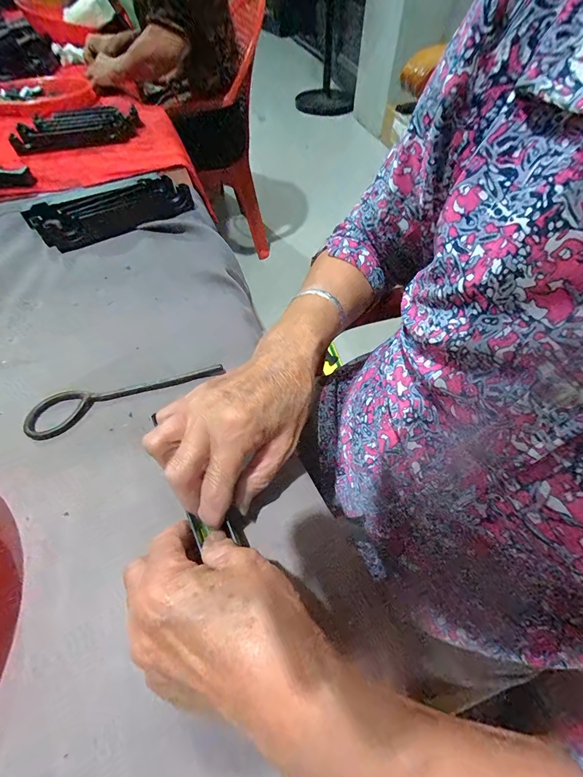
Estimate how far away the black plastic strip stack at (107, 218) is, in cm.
46.6
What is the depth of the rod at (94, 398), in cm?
31.3
